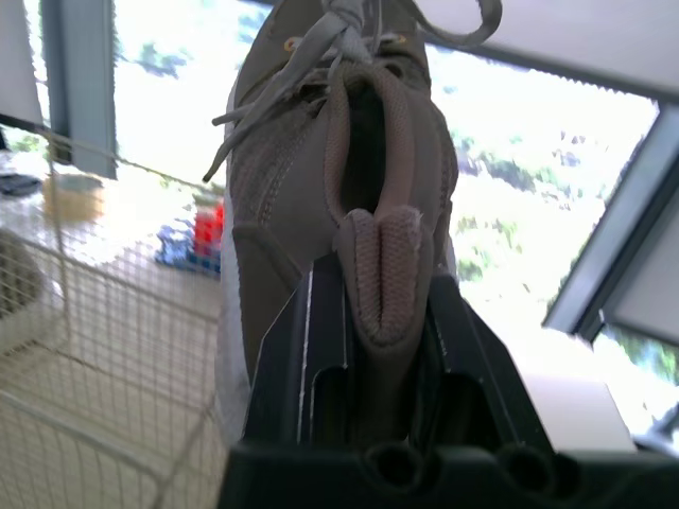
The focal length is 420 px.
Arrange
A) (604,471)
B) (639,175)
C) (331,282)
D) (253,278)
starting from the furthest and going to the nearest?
1. (639,175)
2. (253,278)
3. (331,282)
4. (604,471)

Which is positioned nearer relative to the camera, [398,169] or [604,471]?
[604,471]

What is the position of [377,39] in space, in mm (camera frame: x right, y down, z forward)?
(13, -72, 138)

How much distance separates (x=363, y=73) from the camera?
0.105m

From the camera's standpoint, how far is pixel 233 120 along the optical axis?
0.140 m

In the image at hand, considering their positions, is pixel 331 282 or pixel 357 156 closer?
pixel 331 282

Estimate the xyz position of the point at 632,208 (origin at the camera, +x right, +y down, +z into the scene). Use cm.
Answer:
(58.8, -9.1, 81.2)

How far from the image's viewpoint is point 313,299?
0.228ft

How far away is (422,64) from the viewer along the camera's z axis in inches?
5.37

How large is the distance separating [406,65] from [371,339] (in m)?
0.103

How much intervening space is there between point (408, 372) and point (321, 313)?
1.7cm

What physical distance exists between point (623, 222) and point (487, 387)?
94.8 cm

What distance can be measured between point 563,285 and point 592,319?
0.099 m

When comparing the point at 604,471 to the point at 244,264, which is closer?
the point at 604,471

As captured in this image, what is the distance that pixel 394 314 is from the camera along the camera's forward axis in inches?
2.59

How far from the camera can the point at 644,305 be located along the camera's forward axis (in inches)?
32.70

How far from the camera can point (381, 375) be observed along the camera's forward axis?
6.6cm

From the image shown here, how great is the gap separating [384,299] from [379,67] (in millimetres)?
66

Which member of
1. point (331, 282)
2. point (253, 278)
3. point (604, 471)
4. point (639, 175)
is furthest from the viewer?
point (639, 175)

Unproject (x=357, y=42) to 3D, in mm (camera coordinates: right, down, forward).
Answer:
(6, -61, 119)

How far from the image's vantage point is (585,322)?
87.0 centimetres

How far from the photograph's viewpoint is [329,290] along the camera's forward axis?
0.072 m
